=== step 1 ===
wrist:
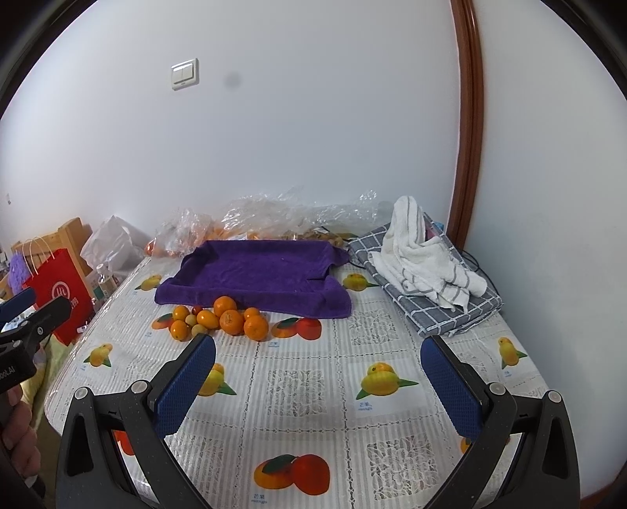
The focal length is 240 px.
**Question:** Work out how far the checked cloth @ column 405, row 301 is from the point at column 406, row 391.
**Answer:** About 16.6 cm.

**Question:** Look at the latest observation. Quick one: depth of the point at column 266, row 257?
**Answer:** About 58.2 cm.

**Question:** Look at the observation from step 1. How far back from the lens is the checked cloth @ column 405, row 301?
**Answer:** About 40.1 cm.

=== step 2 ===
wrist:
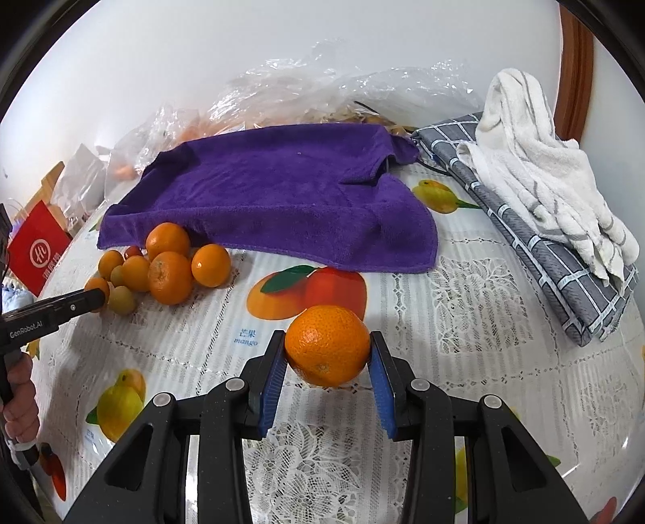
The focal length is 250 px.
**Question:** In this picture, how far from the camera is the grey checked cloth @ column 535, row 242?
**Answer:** About 14.7 cm.

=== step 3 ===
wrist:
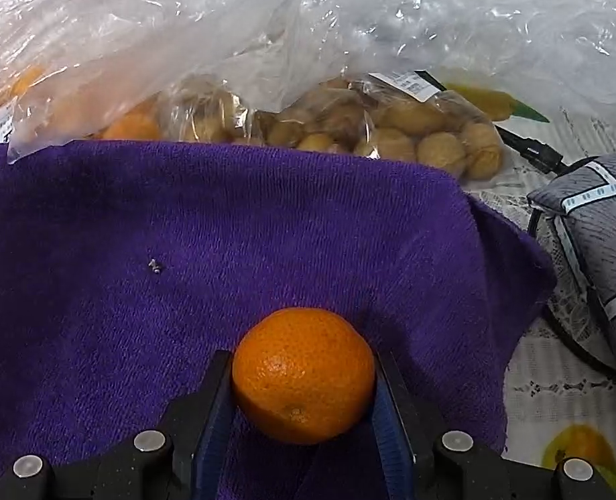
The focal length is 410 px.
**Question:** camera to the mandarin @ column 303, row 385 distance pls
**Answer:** About 9.7 cm.

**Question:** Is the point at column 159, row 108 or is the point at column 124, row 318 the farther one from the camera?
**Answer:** The point at column 159, row 108.

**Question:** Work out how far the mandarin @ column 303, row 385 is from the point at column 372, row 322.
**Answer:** About 4.6 cm.

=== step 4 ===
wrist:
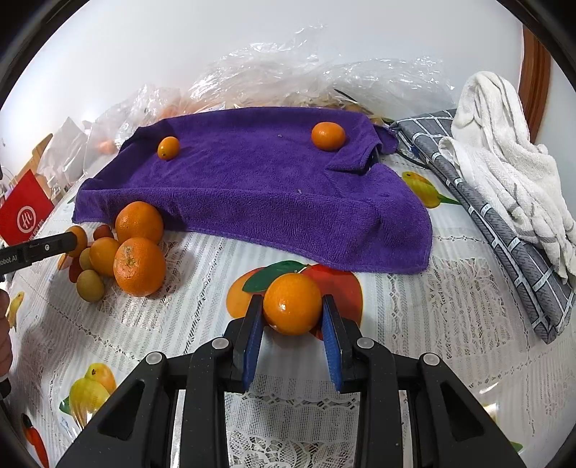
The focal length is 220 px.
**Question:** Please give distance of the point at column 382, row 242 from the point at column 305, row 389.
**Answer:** About 9.7 cm.

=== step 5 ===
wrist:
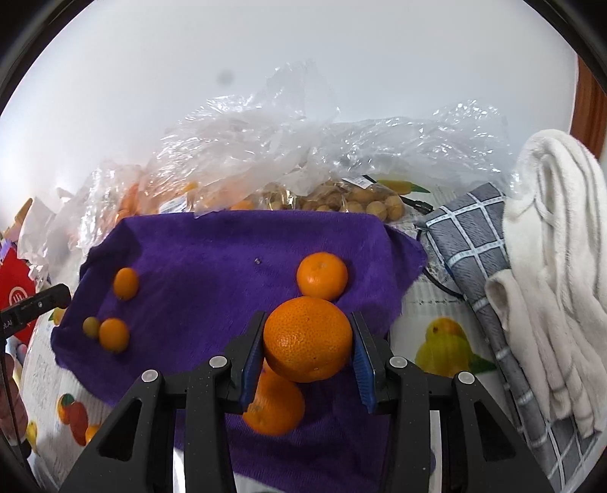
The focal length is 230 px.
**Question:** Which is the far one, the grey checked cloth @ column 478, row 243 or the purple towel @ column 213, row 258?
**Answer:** The purple towel.

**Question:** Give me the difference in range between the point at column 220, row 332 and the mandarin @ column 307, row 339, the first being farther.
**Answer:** About 8.0 cm.

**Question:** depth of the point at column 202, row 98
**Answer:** About 23.4 cm.

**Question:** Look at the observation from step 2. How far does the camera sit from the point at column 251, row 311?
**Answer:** About 16.4 cm.

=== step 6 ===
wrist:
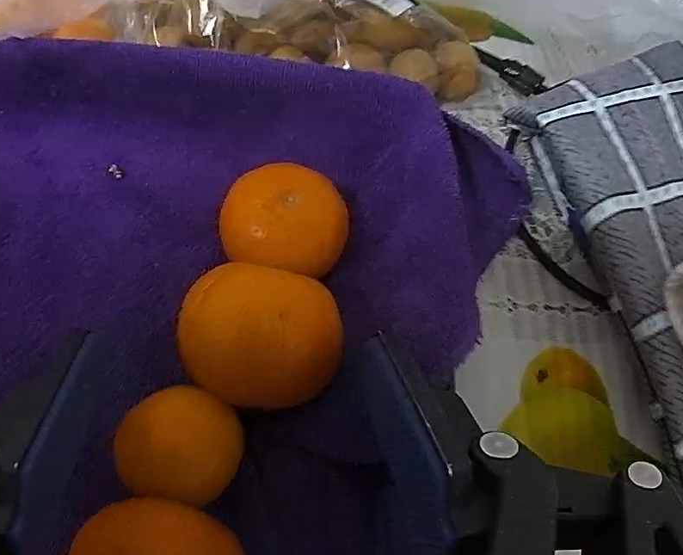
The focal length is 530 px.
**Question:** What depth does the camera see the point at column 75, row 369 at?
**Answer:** About 8.9 cm.

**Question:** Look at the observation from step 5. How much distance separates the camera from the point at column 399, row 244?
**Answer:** About 19.9 cm.

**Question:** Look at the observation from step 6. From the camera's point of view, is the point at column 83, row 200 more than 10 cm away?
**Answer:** Yes.

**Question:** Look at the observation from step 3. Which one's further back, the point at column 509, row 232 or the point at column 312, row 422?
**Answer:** The point at column 509, row 232.

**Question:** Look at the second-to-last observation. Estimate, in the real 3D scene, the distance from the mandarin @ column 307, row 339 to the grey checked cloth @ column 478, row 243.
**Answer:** About 17.2 cm.

